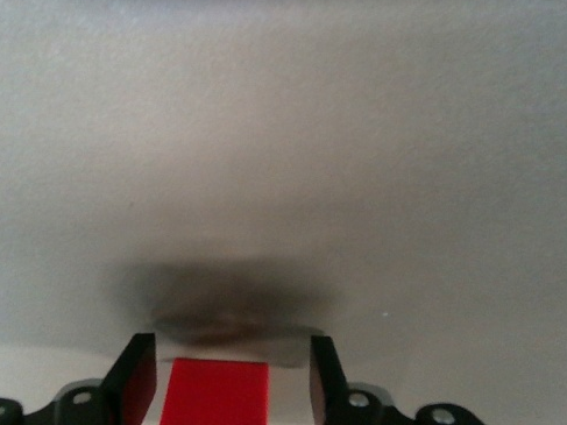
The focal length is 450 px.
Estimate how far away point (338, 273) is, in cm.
13.6
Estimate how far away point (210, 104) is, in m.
0.11
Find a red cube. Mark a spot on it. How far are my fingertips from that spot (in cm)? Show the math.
Where the fingertips would meet: at (231, 377), depth ≈ 16.4 cm
Red cube: at (214, 416), depth ≈ 13.6 cm
Forward = object depth - fingertip depth = 13.6 - 16.4 = -2.8 cm
Right of the fingertips ≈ -0.3 cm
Down from the fingertips ≈ 0.1 cm
Distance = √(forward² + right² + down²) = √((-2.8)² + (-0.3)² + 0.1²) = 2.8 cm
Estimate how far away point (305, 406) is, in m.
0.17
